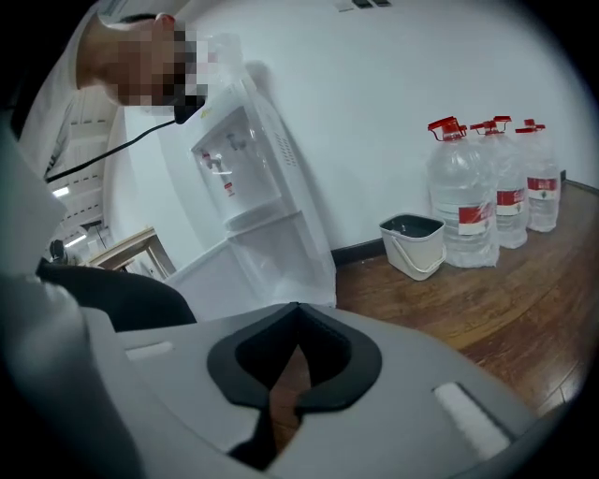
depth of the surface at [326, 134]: 50.6 cm
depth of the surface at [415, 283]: 46.1 cm
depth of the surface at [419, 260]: 42.3 cm
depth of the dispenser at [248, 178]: 39.7 cm
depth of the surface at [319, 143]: 52.6 cm
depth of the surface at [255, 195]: 41.1 cm
